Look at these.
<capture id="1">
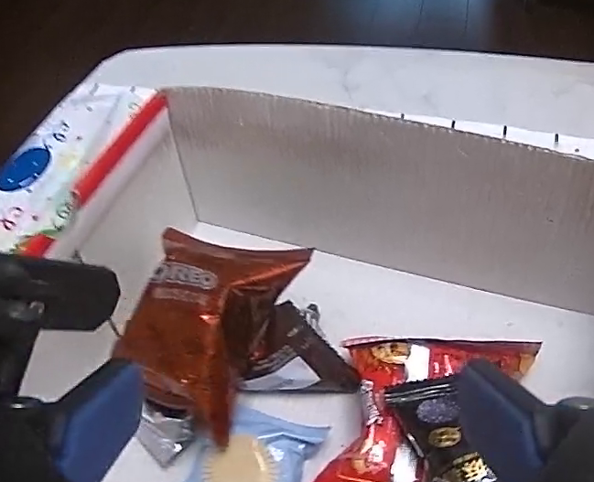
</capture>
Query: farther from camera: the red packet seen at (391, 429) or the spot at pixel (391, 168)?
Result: The spot at pixel (391, 168)
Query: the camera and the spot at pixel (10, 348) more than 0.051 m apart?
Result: Yes
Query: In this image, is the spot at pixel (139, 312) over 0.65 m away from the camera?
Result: No
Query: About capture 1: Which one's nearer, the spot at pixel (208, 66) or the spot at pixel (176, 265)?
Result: The spot at pixel (176, 265)
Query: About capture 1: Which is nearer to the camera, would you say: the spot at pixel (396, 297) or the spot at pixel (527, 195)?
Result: The spot at pixel (527, 195)
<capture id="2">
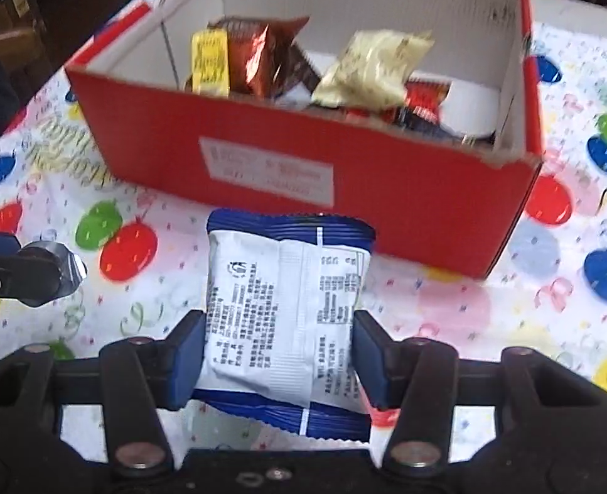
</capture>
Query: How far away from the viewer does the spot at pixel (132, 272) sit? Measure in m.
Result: Roughly 0.292 m
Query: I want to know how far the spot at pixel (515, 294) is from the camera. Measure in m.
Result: Roughly 0.269 m
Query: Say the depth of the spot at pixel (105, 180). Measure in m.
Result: Roughly 0.339 m
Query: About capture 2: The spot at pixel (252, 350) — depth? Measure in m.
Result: Roughly 0.139 m
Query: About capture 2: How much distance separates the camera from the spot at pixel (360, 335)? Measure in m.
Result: Roughly 0.125 m
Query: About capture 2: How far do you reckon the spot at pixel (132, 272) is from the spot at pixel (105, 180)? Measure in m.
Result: Roughly 0.093 m
